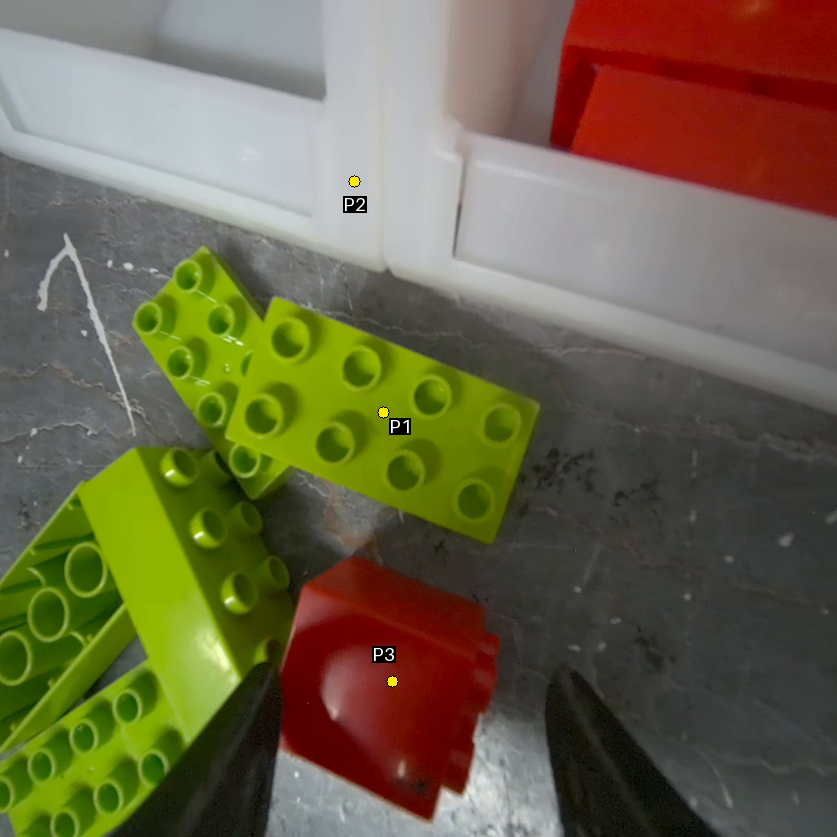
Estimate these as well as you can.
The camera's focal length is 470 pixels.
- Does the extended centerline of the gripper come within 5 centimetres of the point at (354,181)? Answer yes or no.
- No.
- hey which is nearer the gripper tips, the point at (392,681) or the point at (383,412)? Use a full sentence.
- Weighing the point at (392,681) against the point at (383,412), the one closer to the hand is the point at (392,681).
